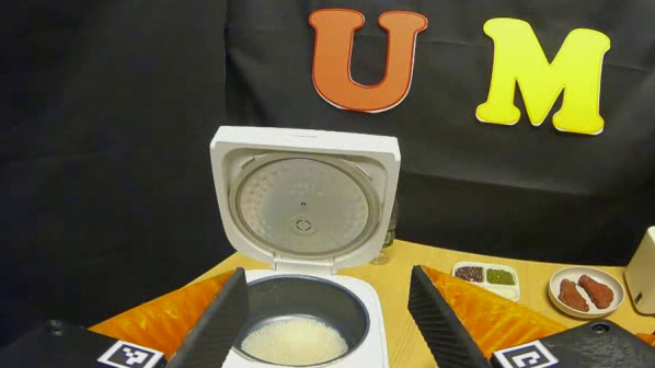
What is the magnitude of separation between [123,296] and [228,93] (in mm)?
780

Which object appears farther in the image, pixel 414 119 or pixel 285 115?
pixel 285 115

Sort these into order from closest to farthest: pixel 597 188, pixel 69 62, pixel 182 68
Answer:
1. pixel 69 62
2. pixel 597 188
3. pixel 182 68

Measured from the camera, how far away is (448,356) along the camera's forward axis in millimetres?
101

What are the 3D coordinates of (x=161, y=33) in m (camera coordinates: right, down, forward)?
(-0.441, -0.422, 0.755)

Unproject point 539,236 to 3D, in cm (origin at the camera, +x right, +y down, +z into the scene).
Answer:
(55.3, 18.2, 80.1)

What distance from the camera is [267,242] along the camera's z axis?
50.2 cm

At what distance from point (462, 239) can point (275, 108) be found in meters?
0.667

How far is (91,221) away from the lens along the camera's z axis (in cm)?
75.0

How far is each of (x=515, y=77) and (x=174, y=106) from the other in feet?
2.902

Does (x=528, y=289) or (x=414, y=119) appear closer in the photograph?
(x=528, y=289)

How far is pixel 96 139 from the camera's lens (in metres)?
0.713

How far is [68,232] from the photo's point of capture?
700mm

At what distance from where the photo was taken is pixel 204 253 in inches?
42.20

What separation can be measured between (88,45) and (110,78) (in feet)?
0.361

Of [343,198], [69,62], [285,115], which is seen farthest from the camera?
[285,115]

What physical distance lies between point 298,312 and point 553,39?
0.858 m

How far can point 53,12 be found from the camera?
0.505m

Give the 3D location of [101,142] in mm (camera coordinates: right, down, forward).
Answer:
(-554, -86, 724)

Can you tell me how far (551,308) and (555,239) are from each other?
0.317 metres

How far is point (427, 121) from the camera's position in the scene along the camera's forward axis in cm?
83.2

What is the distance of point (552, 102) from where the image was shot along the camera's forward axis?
2.301 ft

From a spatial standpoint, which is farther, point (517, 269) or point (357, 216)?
point (517, 269)
